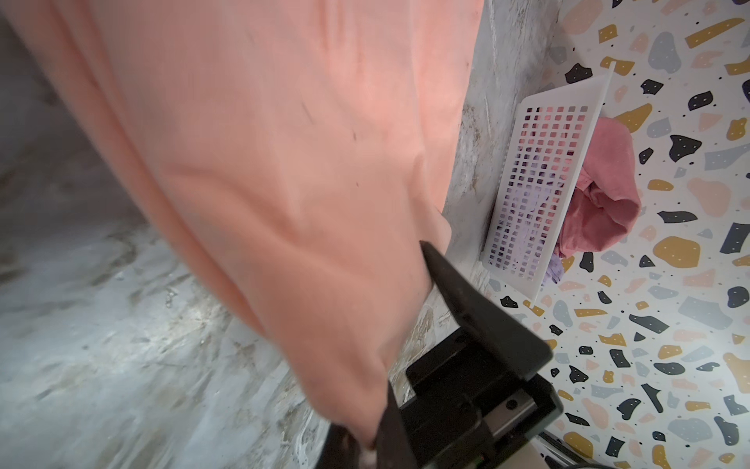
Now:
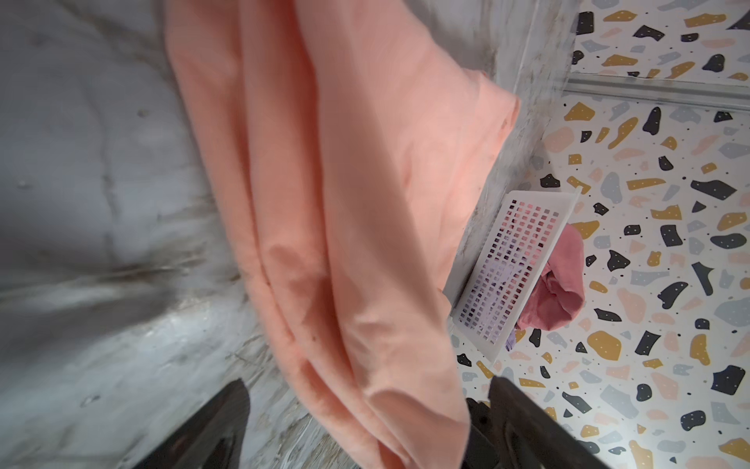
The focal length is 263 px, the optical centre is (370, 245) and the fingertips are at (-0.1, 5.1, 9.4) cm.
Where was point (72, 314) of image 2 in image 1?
out of view
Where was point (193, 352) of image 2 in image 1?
[81, 373]
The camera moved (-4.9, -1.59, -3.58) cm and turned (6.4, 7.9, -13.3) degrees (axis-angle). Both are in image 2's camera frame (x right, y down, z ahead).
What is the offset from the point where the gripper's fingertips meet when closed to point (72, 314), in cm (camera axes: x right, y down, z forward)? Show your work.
In image 1: out of view, so can't triangulate
Depth ≈ 7.5 cm
Right of the camera ≈ -8.5 cm
Down from the camera ≈ 1.8 cm
Offset = (right, down, depth) − fingertips = (-8.5, 1.8, 7.5) − (-0.1, 5.1, 9.4) = (-8.4, -3.3, -1.9) cm
Between the fingers? no
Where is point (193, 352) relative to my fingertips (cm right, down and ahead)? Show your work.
In image 1: (81, 373)
Lens distortion: small
Corrected for the turn = (81, 373) rotated by (-6.4, -7.9, 13.3) degrees = (-69, 347)
Disparity in x = -69 − 193 = -262 px
Pixels from centre = -69 − 370 = -439 px
Depth = (focal length × move right − pixels from centre × move ahead) ÷ disparity = (263 × (-4.9) − (-439) × (-3.58)) ÷ (-262) = (-1288.7 − 1571.62) ÷ (-262) = -2860.32 ÷ (-262) = 10.9 cm
Right of the camera ≈ -7.3 cm
Down from the camera ≈ 4.1 cm
Offset = (right, down, depth) − fingertips = (-7.3, 4.1, 10.9) − (-0.1, 5.1, 9.4) = (-7.2, -1.0, 1.5) cm
Between the fingers? no
